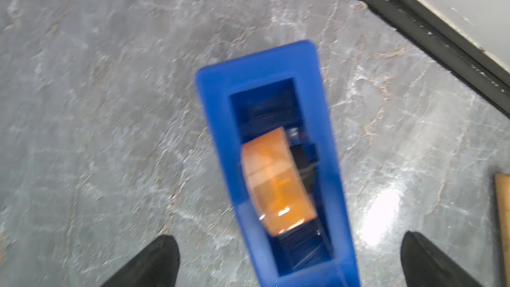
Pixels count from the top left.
Prompt: Seen from my wrist camera, is the bright-blue plastic tape dispenser at pixel (268, 69) above or below my line, and how far, in meters? No need to be exact.
Response: 0.05 m up.

Prompt: How far ahead, along the approach direction, is the bright-blue plastic tape dispenser at pixel (268, 69) from the gripper fingers, in meters? No need to be exact.
Response: About 0.04 m.

Prompt: From the jaws, how far left or right is the bright-blue plastic tape dispenser at pixel (268, 69), in meters? No need to be exact.
Response: 0.01 m to the left.

